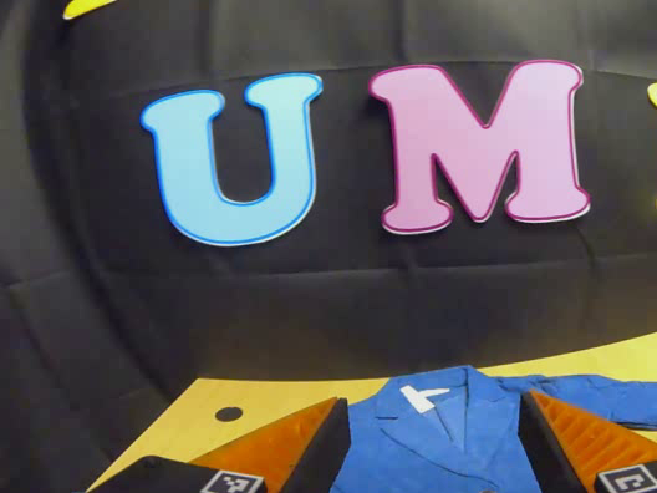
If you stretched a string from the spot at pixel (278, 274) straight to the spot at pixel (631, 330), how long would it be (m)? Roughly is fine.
0.77

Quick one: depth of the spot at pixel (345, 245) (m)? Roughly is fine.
0.70

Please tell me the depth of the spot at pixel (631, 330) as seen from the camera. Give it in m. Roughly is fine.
0.67

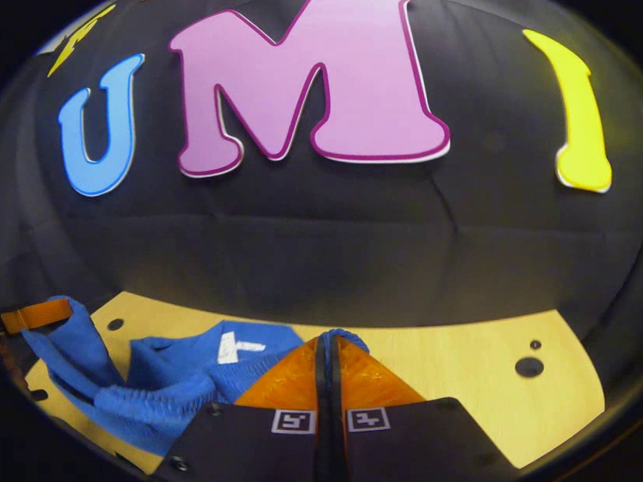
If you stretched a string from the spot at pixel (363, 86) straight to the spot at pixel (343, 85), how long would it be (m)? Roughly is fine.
0.02

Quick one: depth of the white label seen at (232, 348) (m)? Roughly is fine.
0.38

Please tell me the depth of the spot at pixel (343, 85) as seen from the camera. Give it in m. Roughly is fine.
0.22

